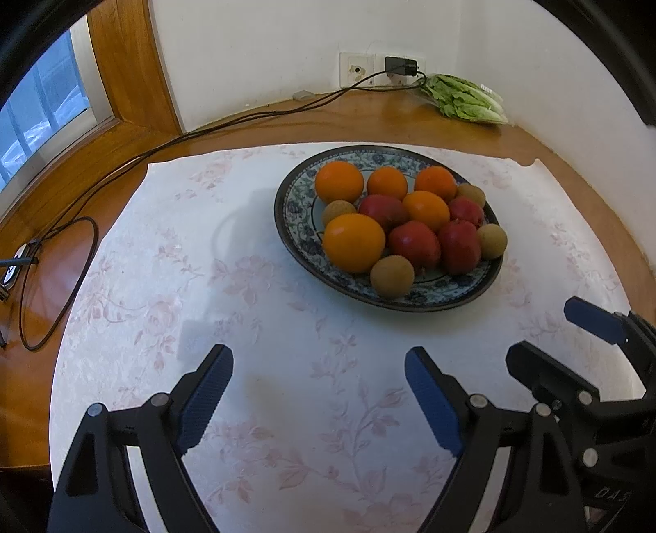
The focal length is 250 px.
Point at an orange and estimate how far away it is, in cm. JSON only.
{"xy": [354, 239], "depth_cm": 13.3}
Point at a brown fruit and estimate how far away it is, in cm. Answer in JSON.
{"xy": [392, 274], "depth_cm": 12.6}
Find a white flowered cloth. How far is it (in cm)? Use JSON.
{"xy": [317, 439], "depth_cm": 10.7}
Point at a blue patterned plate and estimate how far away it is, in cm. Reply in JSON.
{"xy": [297, 210], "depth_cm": 18.0}
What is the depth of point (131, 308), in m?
0.150
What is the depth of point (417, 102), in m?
0.393
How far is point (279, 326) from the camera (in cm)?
14.2
